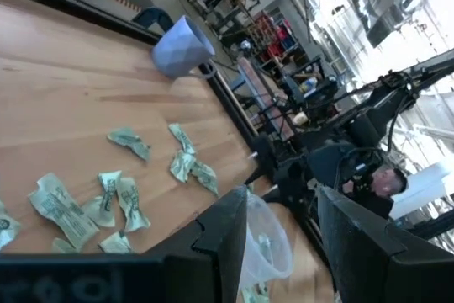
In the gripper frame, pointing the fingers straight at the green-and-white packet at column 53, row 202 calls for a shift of 17.3 centimetres left and 5.2 centimetres down.
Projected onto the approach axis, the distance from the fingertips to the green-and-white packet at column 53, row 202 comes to 8.8 centimetres.
